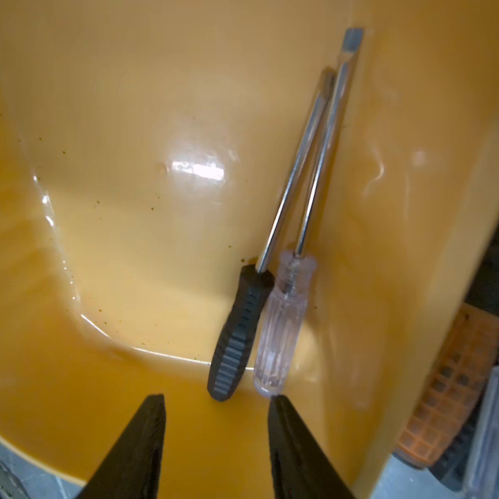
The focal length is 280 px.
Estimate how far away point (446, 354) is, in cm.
10.3
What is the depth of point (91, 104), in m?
0.112
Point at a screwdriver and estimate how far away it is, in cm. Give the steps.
Location: (256, 279)
Edge pixels: (216, 399), (326, 68)
Size in pixels = √((326 − 216)² + (399 − 68)²) = 349 px
Physical size ≈ 13.8 cm
Distance from the camera = focal length × physical size / size in pixels = 280 × 13.8 / 349 = 11.1 cm
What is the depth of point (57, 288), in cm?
15.1
